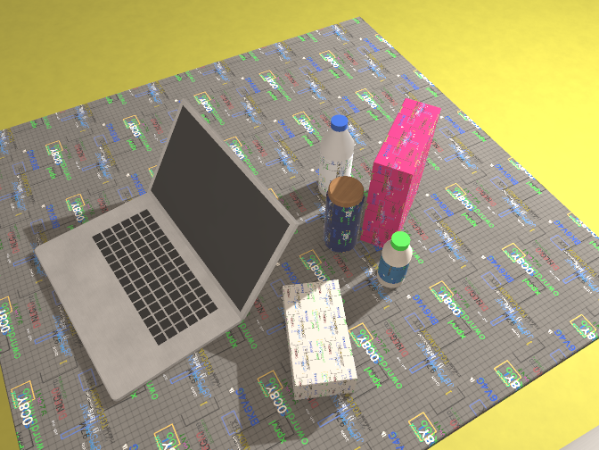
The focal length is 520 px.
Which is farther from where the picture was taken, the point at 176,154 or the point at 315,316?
the point at 176,154

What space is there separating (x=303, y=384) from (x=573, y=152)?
2.03 meters

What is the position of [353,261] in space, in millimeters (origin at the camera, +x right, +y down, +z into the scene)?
(98, 66, 954)

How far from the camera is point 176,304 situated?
88.6cm

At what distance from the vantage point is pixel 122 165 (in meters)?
1.09

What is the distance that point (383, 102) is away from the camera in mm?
1214

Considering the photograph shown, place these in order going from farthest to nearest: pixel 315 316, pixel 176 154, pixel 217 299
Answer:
1. pixel 176 154
2. pixel 217 299
3. pixel 315 316

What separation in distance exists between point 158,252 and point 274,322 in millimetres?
251

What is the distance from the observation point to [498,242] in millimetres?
980

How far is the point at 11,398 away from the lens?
80.4 cm

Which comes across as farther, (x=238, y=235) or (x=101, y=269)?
(x=101, y=269)

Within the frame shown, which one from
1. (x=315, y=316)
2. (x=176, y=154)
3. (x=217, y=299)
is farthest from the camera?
(x=176, y=154)

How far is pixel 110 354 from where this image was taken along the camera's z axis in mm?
834

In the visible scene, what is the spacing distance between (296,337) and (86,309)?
1.191 ft

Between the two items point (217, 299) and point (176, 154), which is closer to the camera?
point (217, 299)

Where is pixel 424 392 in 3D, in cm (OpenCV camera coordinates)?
(19.5, 26.0, 81.1)

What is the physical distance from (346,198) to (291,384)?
0.31 meters

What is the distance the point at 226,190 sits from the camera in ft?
2.85

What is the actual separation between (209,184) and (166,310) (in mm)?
224

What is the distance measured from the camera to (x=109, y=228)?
0.98 m

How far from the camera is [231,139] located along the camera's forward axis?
113.8 cm

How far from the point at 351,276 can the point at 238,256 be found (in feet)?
0.69

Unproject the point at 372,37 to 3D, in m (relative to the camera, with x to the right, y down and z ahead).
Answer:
(0.190, -0.488, 1.363)
